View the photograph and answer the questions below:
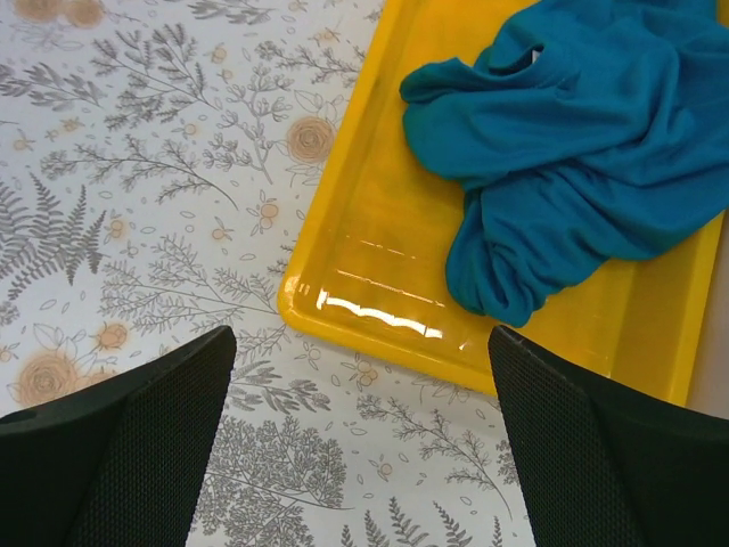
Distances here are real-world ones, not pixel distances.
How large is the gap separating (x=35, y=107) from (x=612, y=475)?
1.467 ft

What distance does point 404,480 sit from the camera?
1.016 feet

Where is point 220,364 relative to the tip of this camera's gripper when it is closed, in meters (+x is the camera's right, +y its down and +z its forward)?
(-0.042, 0.007, -0.015)

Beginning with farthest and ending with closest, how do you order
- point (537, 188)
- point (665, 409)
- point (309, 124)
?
1. point (309, 124)
2. point (537, 188)
3. point (665, 409)

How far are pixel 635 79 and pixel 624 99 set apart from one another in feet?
0.10

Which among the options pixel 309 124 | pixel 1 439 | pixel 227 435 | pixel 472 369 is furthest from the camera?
pixel 309 124

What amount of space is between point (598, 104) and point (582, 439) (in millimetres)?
234

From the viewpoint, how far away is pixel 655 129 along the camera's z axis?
0.26 metres

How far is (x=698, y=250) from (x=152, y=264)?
1.213 ft

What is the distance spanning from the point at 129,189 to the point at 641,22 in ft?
1.34

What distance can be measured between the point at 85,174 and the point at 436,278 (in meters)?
0.28

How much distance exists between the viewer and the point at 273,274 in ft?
1.09

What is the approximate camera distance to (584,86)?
0.927 ft

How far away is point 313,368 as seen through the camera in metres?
0.32

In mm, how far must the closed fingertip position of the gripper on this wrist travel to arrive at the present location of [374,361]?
178

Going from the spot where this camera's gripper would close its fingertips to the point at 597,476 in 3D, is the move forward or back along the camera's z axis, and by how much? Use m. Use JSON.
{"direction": "back", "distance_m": 0.070}

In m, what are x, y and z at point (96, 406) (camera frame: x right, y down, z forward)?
(-0.049, 0.023, 0.081)

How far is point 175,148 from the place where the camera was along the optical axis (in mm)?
349

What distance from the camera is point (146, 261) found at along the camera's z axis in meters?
0.33

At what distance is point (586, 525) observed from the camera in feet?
0.28

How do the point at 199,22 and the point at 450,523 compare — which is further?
the point at 199,22

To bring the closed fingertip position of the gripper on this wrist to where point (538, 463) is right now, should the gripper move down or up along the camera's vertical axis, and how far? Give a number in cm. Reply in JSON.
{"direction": "down", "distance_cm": 2.5}

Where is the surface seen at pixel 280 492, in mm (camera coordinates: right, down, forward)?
(-58, 148, 308)

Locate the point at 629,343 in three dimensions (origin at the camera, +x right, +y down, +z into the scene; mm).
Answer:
(184, 45, 308)

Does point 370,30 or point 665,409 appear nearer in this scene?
point 665,409

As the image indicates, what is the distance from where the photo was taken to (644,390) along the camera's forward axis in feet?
0.91

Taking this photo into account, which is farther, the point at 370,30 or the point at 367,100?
the point at 370,30
